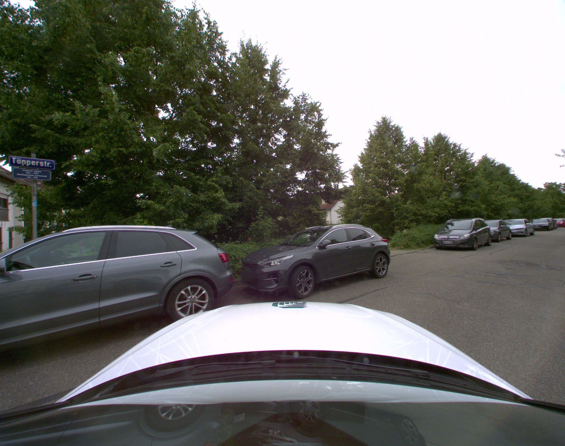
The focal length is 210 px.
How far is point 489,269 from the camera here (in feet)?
20.6

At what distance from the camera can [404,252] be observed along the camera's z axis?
10530 mm

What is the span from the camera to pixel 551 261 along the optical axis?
750 cm

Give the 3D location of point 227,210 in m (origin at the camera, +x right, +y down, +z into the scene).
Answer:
(-1.99, -0.37, 7.12)

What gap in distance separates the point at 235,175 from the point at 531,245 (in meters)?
15.8

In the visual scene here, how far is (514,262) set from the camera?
24.3ft

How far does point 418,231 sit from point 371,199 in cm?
394

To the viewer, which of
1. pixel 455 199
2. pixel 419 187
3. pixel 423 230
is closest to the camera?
pixel 423 230

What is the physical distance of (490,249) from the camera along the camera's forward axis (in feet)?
34.5

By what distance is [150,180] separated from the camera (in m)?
5.78

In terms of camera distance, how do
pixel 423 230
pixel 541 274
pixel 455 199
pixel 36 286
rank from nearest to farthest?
pixel 36 286
pixel 541 274
pixel 423 230
pixel 455 199

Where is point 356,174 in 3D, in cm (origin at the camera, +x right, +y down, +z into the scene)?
(602, -408, 1829)

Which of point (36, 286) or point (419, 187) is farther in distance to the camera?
point (419, 187)

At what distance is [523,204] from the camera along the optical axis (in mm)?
36220

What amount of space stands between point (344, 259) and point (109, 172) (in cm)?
639

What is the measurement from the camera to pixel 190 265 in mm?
3382

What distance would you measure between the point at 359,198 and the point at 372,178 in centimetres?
183

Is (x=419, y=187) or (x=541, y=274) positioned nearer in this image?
(x=541, y=274)

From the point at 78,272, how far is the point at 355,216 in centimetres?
1733

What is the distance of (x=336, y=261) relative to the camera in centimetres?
494

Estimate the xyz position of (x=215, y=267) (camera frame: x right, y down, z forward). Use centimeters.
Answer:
(-122, 77, 362)

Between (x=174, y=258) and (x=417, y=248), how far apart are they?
41.0 feet

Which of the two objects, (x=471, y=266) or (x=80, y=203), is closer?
(x=471, y=266)
